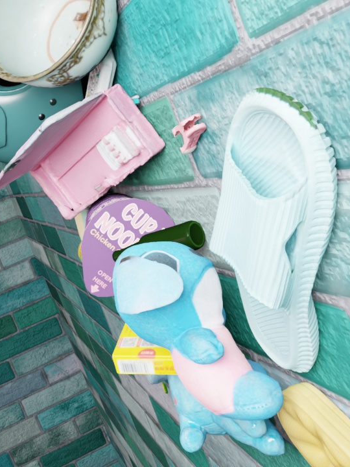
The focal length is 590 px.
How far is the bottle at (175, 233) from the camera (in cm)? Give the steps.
Opposite edges: (113, 252), (205, 240)
True span across the view ≈ 10.7 cm
Span in the image = √((205 − 113)² + (252 − 240)²) = 93 px
Depth = focal length × true span / span in the image = 590 × 10.7 / 93 = 67.9 cm
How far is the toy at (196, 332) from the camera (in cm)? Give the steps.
Opposite edges: (141, 244), (237, 419)
True span across the view ≈ 18.9 cm
Span in the image = √((237 − 141)² + (419 − 244)²) = 200 px
Depth = focal length × true span / span in the image = 590 × 18.9 / 200 = 55.8 cm
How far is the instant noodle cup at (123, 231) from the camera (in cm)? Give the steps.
Opposite edges: (163, 208), (89, 292)
True span across the view ≈ 14.8 cm
Span in the image = √((163 − 89)² + (292 − 208)²) = 112 px
Depth = focal length × true span / span in the image = 590 × 14.8 / 112 = 78.0 cm
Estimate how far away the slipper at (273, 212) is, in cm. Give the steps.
Opposite edges: (293, 97), (262, 349)
True span across the view ≈ 20.0 cm
Span in the image = √((293 − 262)² + (349 − 97)²) = 254 px
Depth = focal length × true span / span in the image = 590 × 20.0 / 254 = 46.5 cm
